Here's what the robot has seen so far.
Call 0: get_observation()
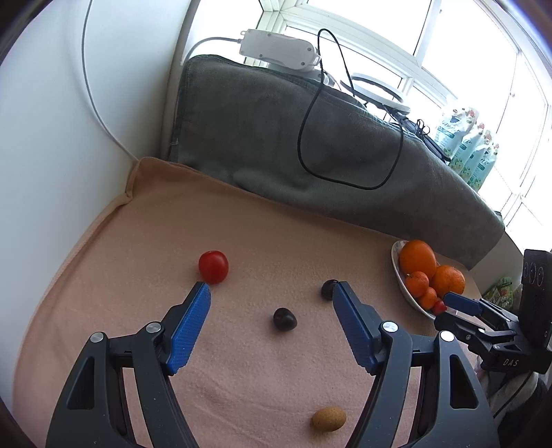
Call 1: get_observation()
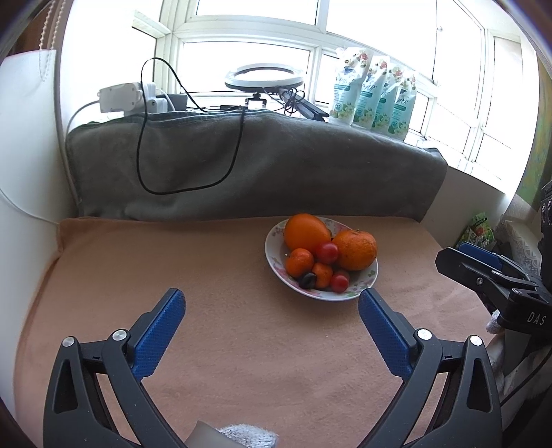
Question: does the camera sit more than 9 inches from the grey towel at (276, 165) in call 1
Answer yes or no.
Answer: Yes

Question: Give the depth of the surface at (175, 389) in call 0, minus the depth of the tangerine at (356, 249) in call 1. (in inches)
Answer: -6 inches

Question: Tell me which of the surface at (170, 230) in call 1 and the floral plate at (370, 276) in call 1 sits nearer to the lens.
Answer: The floral plate at (370, 276) in call 1

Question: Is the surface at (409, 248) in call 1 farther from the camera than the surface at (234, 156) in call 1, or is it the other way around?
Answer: The surface at (409, 248) in call 1

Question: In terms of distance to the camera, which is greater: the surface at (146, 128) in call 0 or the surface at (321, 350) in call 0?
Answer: The surface at (146, 128) in call 0

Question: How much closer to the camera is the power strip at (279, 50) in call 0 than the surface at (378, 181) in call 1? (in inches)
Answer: 6 inches

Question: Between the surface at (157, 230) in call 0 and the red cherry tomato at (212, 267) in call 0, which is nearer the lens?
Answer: The red cherry tomato at (212, 267) in call 0

